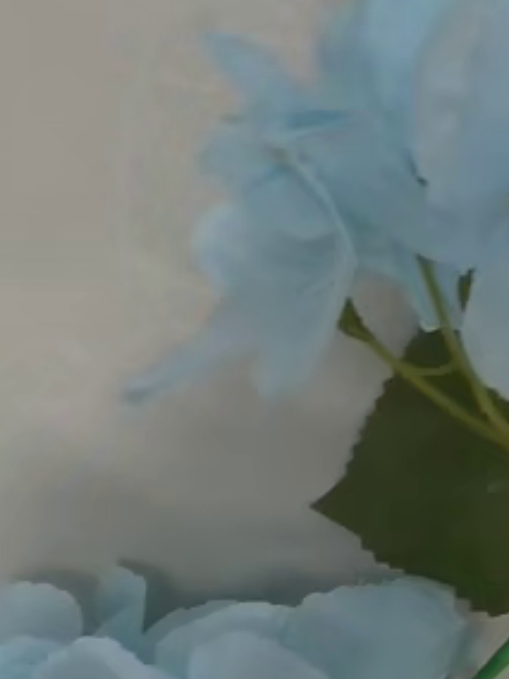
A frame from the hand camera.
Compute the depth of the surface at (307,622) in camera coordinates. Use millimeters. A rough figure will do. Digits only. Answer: 201
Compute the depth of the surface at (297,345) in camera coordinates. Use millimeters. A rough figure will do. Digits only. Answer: 193
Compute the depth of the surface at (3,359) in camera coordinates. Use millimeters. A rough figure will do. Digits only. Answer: 204
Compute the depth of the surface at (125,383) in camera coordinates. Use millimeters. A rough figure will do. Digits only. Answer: 202
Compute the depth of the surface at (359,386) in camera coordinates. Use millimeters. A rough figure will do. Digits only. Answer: 195
